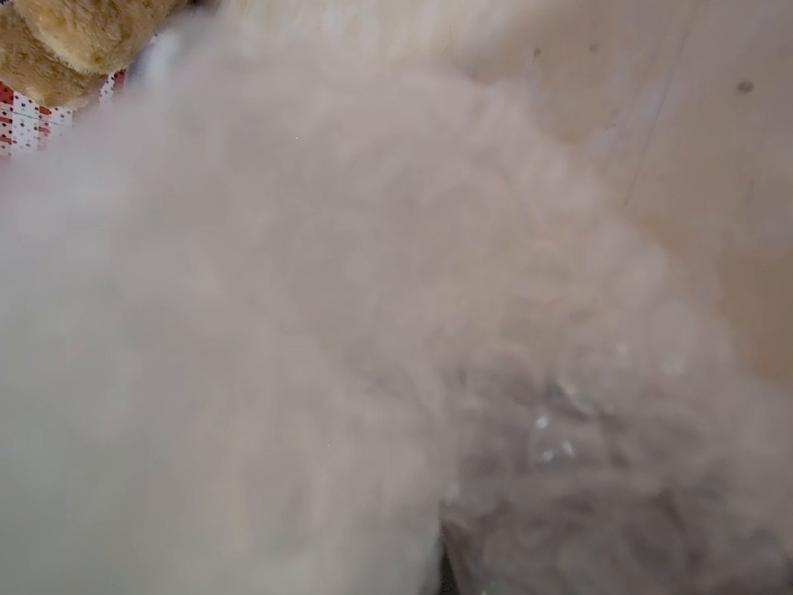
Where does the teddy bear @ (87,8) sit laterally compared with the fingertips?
Left 0.185 metres.
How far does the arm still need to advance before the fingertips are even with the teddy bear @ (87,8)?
About 0.225 metres.
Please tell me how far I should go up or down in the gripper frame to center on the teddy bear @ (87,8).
Up 0.132 metres.
